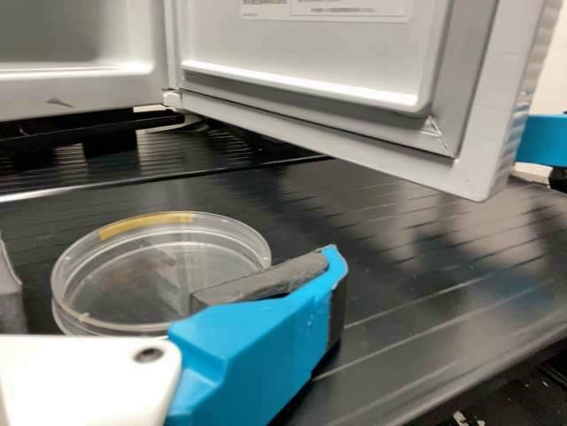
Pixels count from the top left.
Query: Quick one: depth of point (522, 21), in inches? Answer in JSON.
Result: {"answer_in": 6.9}
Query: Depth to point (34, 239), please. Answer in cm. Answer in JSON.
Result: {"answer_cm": 23.7}
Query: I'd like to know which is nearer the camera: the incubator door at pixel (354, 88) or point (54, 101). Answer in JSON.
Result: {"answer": "incubator door at pixel (354, 88)"}
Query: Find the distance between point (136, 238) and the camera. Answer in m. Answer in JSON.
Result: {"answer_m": 0.217}
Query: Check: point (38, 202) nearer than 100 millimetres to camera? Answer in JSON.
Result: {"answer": false}
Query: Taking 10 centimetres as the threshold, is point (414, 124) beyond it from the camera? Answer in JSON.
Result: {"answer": true}
